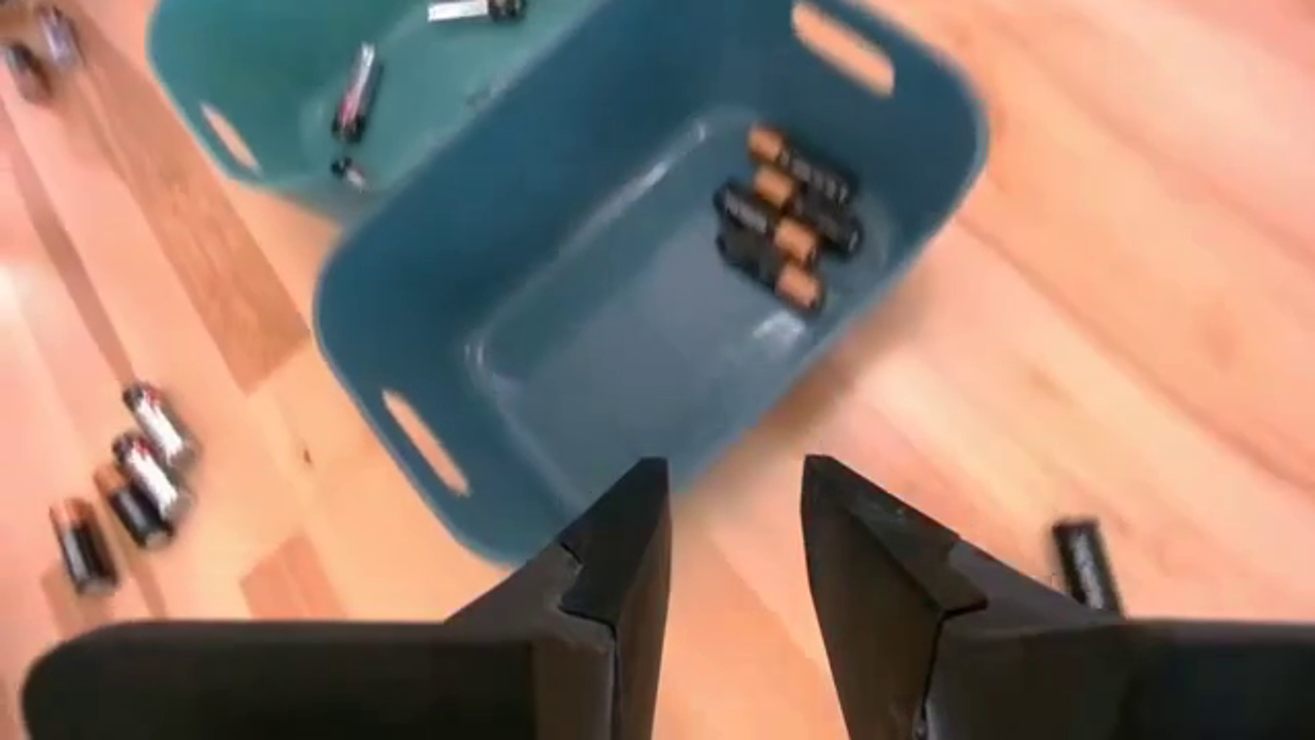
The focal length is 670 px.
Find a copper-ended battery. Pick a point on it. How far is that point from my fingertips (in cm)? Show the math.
Where the fingertips would meet: pixel (733, 491), depth ≈ 10.9 cm
Copper-ended battery: pixel (746, 249), depth ≈ 27.0 cm
Forward = object depth - fingertip depth = 27.0 - 10.9 = 16.1 cm
Right of the fingertips ≈ 2.1 cm
Down from the fingertips ≈ -7.0 cm
Total distance = √(forward² + right² + down²) = √(16.1² + 2.1² + (-7.0)²) = 17.7 cm
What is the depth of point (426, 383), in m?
0.261
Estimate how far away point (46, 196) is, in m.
0.404
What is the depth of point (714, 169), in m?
0.294
